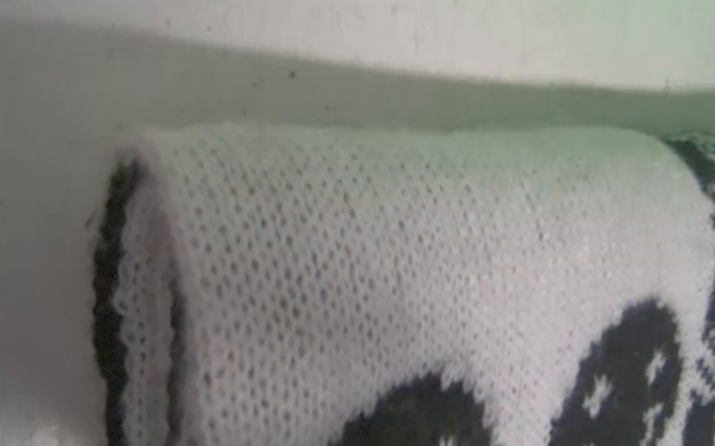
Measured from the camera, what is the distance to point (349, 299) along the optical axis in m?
0.12

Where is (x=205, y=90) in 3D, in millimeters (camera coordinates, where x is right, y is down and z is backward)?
(-35, -29, -136)

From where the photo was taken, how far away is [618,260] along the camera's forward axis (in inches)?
6.90

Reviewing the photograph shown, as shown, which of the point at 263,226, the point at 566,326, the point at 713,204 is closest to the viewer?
the point at 263,226

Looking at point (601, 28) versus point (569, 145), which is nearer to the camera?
point (569, 145)

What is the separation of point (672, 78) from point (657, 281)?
0.13 m

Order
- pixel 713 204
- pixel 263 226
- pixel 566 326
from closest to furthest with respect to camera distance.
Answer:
pixel 263 226 → pixel 566 326 → pixel 713 204

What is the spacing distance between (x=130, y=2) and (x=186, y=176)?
0.05 metres

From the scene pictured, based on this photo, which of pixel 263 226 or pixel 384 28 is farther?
pixel 384 28

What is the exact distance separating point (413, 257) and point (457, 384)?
32 mm

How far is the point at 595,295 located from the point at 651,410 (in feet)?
0.20

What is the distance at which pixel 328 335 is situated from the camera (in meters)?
0.12

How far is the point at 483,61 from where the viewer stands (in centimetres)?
19.7

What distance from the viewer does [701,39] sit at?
0.29 m

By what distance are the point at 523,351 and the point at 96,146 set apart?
4.23 inches

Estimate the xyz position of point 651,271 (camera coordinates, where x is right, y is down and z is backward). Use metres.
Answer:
(0.082, 0.012, -0.188)

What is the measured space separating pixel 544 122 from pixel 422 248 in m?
0.11

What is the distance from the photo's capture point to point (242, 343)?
0.10 metres

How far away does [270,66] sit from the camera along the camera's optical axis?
0.15 metres

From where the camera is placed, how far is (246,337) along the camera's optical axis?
0.344 ft

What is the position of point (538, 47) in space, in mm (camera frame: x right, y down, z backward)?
(61, -57, -214)

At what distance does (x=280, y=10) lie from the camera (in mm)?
146
